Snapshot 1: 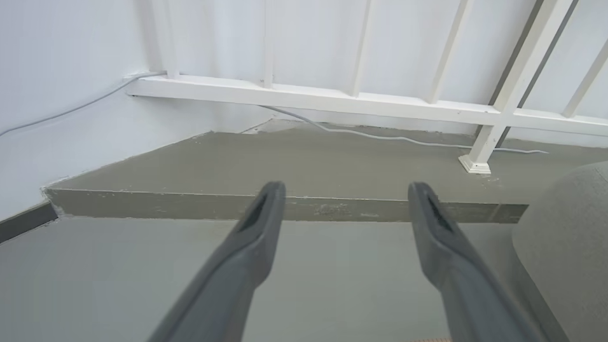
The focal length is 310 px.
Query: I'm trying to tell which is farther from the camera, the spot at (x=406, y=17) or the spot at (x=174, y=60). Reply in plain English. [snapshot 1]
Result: Comparing the spot at (x=406, y=17) with the spot at (x=174, y=60), the object at greater depth is the spot at (x=406, y=17).
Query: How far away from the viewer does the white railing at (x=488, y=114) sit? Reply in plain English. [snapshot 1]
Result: From where the picture was taken, the white railing at (x=488, y=114) is about 0.72 m away.
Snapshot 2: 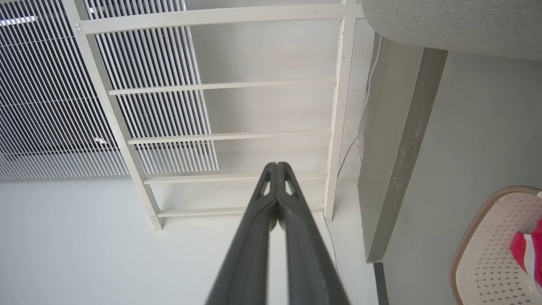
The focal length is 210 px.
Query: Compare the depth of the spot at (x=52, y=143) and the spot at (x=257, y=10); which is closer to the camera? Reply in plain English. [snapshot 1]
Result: Between the spot at (x=52, y=143) and the spot at (x=257, y=10), the one that comes first in depth is the spot at (x=52, y=143).
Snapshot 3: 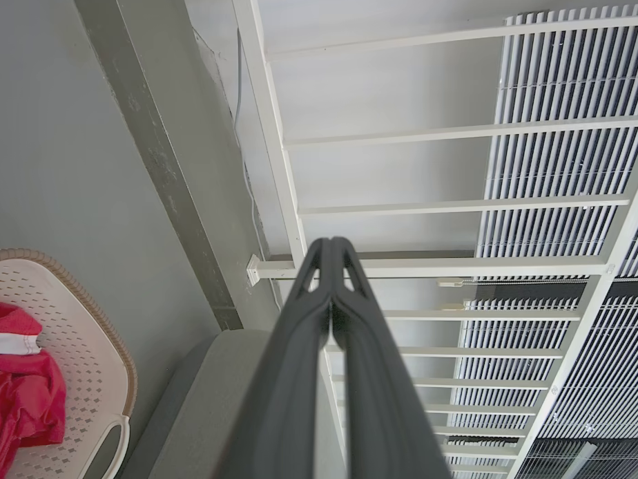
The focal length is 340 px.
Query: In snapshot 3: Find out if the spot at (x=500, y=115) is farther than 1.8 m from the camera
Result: No.
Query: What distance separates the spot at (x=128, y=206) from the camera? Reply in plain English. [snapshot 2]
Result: The spot at (x=128, y=206) lies at roughly 1.08 m from the camera.
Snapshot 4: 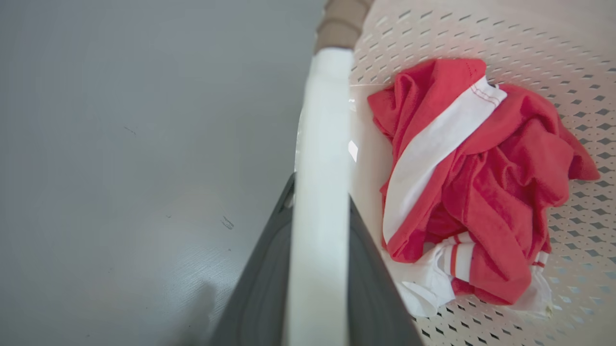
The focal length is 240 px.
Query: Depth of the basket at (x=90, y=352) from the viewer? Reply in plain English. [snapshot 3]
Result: In camera coordinates, the basket at (x=90, y=352) has a depth of 0.45 m.
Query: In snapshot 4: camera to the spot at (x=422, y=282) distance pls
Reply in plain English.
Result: Seen from the camera, the spot at (x=422, y=282) lies at a depth of 0.17 m.
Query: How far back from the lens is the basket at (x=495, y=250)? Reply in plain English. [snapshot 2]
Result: The range from the camera to the basket at (x=495, y=250) is 0.35 m.
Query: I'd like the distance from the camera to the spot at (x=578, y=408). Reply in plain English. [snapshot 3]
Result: The spot at (x=578, y=408) appears at a camera distance of 1.34 m.
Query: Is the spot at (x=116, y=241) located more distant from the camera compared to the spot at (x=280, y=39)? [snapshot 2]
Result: Yes.
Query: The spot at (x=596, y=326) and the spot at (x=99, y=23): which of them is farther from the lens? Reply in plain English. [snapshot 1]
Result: Looking at the spot at (x=596, y=326) and the spot at (x=99, y=23), the one further back is the spot at (x=99, y=23).
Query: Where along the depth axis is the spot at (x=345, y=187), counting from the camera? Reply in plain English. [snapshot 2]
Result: The camera depth at the spot at (x=345, y=187) is 1.04 m.
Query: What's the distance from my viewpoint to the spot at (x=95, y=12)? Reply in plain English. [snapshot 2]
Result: The camera's distance to the spot at (x=95, y=12) comes out to 0.63 m.
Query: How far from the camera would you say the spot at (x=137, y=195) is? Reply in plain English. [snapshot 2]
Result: The camera's distance to the spot at (x=137, y=195) comes out to 1.09 m.
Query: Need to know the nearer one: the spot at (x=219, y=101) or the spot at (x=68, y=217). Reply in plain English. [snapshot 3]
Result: Looking at the spot at (x=219, y=101) and the spot at (x=68, y=217), the camera sits closer to the spot at (x=68, y=217).
